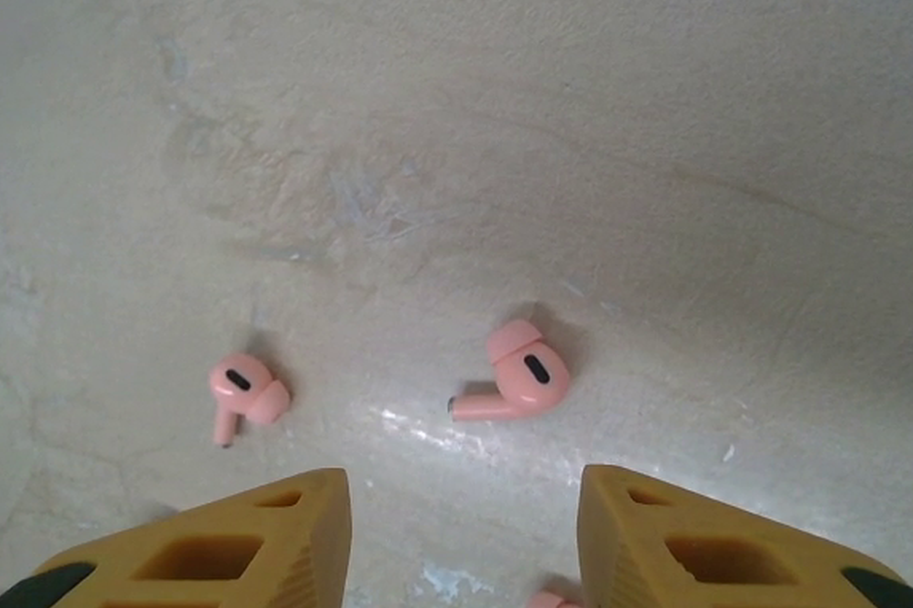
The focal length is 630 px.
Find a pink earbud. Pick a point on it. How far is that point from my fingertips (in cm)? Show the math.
Where the fingertips would meet: at (466, 495), depth ≈ 9.4 cm
Pink earbud: at (244, 385), depth ≈ 17.0 cm
Forward = object depth − fingertip depth = 17.0 − 9.4 = 7.6 cm
Right of the fingertips ≈ -5.9 cm
Down from the fingertips ≈ -0.2 cm
Distance = √(forward² + right² + down²) = √(7.6² + (-5.9)² + (-0.2)²) = 9.6 cm
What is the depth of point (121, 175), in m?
0.195
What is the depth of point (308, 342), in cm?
17.3
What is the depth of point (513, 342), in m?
0.140
